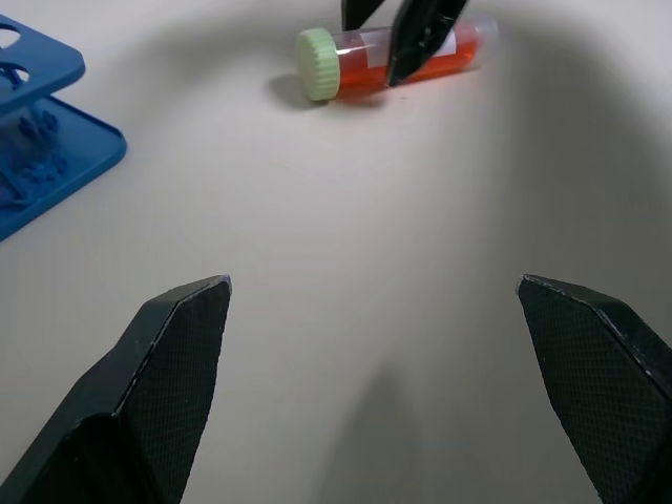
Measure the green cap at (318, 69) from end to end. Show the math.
Actual span ≈ 3.4 cm
Edge pixels: (315, 28), (321, 99)
Span in the image = √((321 − 315)² + (99 − 28)²) = 71 px
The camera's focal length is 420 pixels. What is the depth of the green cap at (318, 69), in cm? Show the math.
Distance from the camera = focal length × actual span / span in the image = 420 × 3.4 / 71 = 20.1 cm
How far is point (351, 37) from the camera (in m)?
0.207
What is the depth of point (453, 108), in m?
0.214
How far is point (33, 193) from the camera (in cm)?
16.6
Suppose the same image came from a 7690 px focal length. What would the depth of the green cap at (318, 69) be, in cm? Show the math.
Distance from the camera = focal length × actual span / span in the image = 7690 × 3.4 / 71 = 368.3 cm
